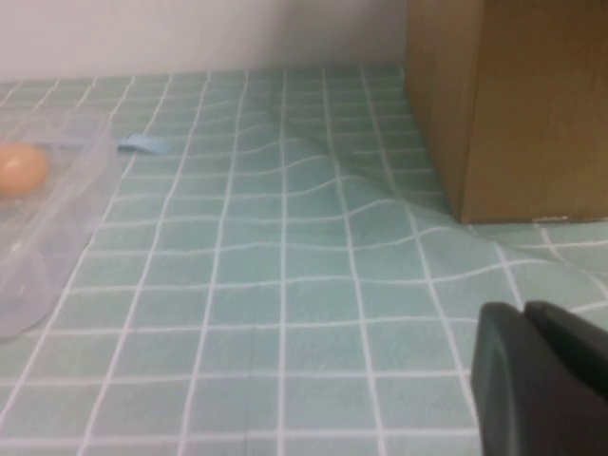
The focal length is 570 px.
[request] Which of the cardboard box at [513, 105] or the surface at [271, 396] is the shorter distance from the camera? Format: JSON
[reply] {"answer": "surface at [271, 396]"}
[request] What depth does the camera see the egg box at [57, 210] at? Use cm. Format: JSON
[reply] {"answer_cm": 35.3}
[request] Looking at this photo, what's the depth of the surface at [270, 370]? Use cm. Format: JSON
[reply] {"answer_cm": 30.5}
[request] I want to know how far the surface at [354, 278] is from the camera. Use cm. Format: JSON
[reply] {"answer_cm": 36.1}
